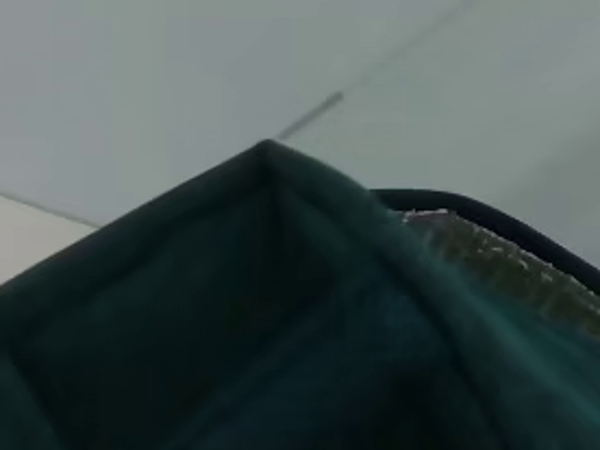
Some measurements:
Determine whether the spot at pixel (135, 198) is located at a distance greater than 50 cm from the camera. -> Yes
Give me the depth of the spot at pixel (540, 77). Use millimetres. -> 836
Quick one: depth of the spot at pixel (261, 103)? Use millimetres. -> 678
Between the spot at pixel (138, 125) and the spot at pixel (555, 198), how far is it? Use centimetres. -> 53.1
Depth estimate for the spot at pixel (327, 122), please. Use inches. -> 29.0
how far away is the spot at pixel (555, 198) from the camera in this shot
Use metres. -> 1.083
